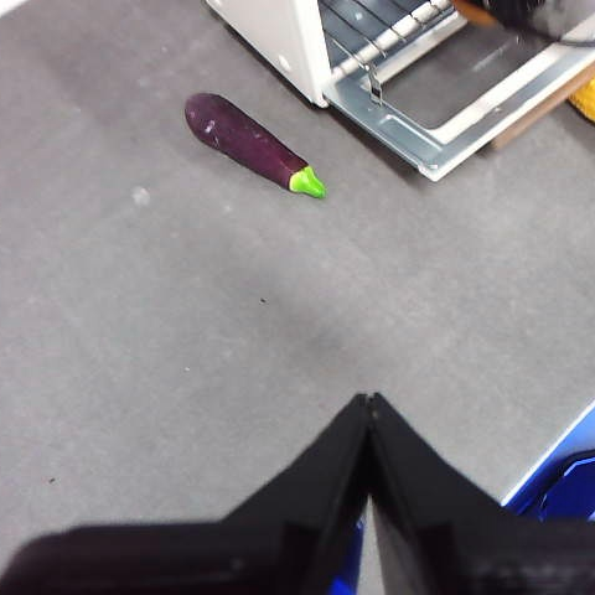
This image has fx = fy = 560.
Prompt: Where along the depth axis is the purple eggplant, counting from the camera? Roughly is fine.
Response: 533 millimeters

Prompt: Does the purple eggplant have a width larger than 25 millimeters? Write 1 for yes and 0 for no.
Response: 1

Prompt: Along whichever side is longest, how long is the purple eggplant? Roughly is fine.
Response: 163 millimeters

